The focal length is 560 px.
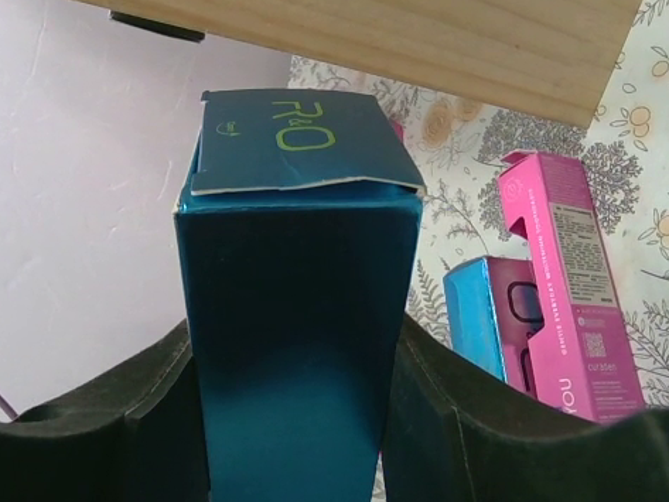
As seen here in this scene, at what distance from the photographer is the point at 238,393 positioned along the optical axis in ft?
0.348

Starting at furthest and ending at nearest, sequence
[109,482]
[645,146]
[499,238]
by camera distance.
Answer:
[499,238]
[645,146]
[109,482]

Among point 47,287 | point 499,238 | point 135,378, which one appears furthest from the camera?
point 47,287

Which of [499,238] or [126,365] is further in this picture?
[499,238]

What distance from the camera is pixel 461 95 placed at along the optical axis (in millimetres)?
281

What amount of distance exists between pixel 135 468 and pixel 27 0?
78.7cm

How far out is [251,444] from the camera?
0.115 m

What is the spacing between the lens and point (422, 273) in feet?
1.475

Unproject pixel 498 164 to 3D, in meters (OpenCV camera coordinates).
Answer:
(0.111, -0.059, 0.382)

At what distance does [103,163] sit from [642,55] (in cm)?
65.6

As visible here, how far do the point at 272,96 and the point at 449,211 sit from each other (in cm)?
31.3

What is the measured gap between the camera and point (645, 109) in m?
0.288

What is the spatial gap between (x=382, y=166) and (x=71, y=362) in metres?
0.792

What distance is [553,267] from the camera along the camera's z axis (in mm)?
283

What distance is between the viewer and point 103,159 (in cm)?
74.2

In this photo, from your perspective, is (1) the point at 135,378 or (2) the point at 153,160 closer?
(1) the point at 135,378

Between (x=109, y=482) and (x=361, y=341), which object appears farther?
(x=361, y=341)

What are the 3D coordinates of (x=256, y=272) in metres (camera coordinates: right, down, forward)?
(-0.013, 0.003, 0.091)

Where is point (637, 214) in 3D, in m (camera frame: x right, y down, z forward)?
(0.153, -0.019, 0.287)

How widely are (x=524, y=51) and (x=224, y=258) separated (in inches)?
9.65

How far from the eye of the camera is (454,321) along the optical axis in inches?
13.08

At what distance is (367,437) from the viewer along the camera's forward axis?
4.71 inches

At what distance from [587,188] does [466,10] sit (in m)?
0.121
